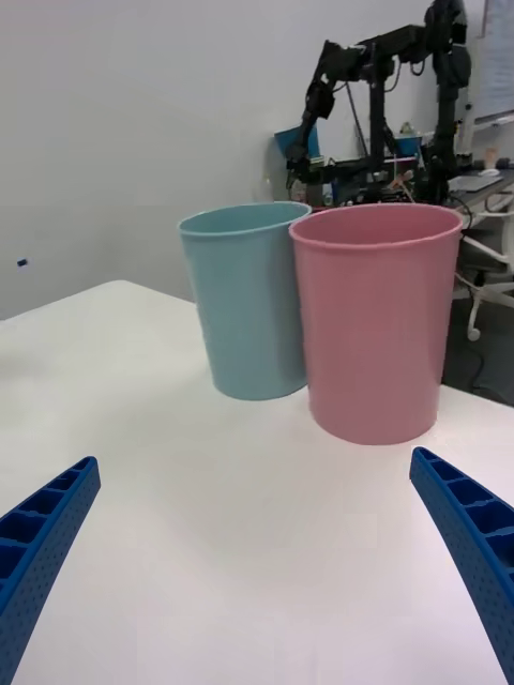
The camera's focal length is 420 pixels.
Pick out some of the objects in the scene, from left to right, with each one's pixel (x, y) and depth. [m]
light blue trash can: [240, 259], 0.452 m
pink trash can: [376, 282], 0.357 m
white office chair: [486, 255], 2.044 m

